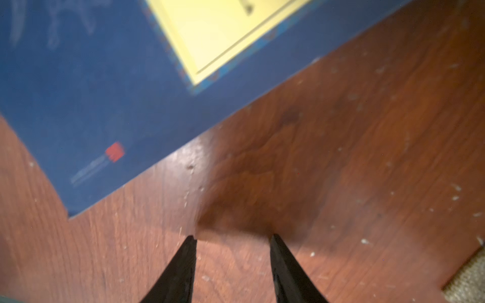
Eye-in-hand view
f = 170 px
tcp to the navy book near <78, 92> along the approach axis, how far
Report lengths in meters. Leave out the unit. 0.009
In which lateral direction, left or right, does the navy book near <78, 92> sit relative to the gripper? left
